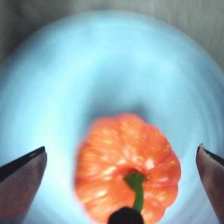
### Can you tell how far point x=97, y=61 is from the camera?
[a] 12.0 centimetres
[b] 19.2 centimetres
b

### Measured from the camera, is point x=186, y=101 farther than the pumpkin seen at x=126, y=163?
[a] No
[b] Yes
b

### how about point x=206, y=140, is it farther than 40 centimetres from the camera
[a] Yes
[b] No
b

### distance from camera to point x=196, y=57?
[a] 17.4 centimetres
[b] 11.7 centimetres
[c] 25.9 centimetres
a

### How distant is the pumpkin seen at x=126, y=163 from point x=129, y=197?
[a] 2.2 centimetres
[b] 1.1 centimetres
a

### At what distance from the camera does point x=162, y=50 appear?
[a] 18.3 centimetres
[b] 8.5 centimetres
a

